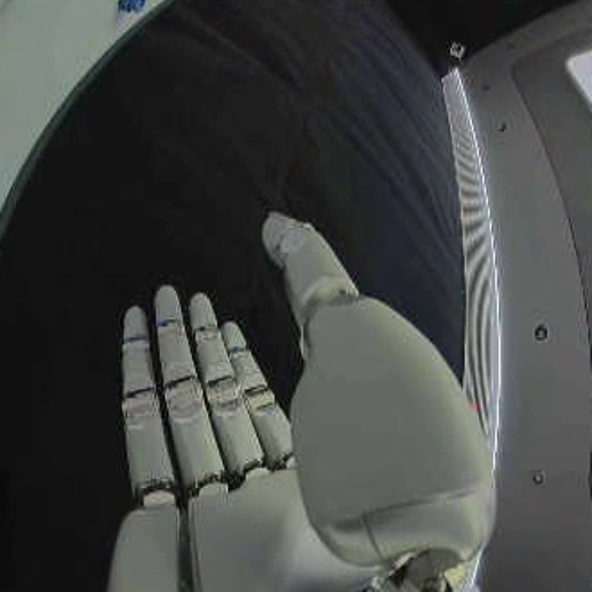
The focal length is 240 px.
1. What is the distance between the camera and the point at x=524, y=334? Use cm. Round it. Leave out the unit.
111
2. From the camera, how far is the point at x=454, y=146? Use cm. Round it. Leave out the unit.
175
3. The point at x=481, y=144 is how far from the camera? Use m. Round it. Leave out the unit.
1.57
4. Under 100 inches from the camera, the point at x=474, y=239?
yes
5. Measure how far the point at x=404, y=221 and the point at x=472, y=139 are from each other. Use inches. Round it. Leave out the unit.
56
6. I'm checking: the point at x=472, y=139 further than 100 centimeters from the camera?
yes
